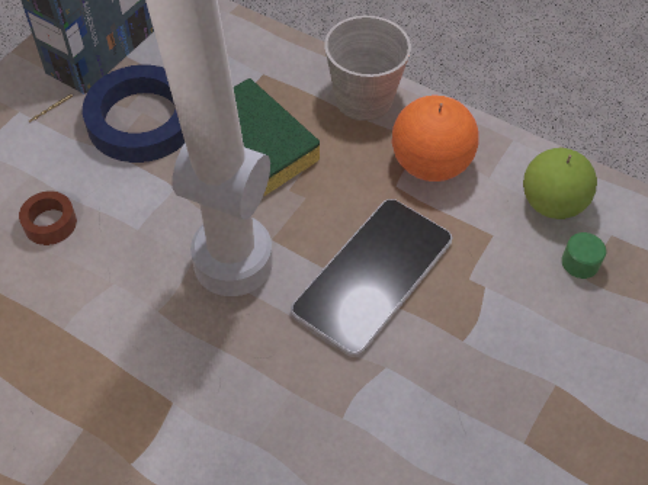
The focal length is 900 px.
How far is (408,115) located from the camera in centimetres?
84.6

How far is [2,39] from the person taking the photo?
1.84m

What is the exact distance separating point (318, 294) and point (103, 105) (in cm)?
31.0

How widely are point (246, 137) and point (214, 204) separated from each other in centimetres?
18.9

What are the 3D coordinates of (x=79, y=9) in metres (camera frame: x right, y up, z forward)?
(-0.238, 0.227, 0.874)

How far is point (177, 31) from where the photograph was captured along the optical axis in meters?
0.54

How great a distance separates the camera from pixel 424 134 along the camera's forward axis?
831mm

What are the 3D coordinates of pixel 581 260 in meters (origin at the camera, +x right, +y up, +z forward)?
(0.232, -0.016, 0.808)

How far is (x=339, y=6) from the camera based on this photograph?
6.260 feet

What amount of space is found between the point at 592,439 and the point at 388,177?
31.3cm

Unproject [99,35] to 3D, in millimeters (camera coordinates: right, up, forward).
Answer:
(-230, 213, 921)

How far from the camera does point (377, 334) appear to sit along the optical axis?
78.8 cm

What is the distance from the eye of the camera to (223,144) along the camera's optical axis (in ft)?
2.13

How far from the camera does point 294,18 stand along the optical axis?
188.6 centimetres

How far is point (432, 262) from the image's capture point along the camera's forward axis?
82.7cm
